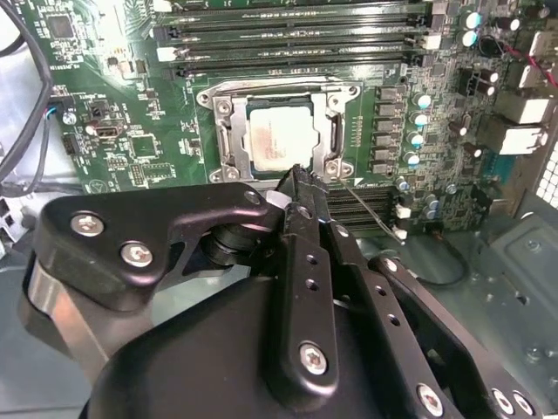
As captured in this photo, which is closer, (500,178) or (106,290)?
(106,290)

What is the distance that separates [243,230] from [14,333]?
0.692 feet

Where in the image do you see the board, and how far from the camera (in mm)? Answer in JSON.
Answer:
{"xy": [130, 130], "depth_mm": 225}

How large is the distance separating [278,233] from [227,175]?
13.5cm

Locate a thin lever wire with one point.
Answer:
(371, 210)

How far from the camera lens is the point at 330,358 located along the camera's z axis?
0.211 feet

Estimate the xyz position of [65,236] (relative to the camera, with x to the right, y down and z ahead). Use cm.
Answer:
(-4.0, 0.5, 6.4)

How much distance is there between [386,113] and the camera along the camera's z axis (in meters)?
0.221

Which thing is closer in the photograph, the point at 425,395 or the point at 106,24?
the point at 425,395

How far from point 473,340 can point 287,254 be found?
57mm

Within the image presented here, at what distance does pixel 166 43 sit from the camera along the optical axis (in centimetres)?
19.0

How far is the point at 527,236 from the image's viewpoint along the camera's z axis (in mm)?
212

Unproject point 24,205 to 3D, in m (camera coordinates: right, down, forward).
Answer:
(-0.198, -0.002, 0.269)

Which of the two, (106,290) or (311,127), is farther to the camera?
(311,127)

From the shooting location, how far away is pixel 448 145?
242mm

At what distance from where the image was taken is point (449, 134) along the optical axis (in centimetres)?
23.8

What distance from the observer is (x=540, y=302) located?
19.2cm

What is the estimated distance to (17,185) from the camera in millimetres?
252

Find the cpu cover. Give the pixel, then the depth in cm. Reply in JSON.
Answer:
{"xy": [234, 143], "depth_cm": 22.6}

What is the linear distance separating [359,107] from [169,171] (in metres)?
0.136
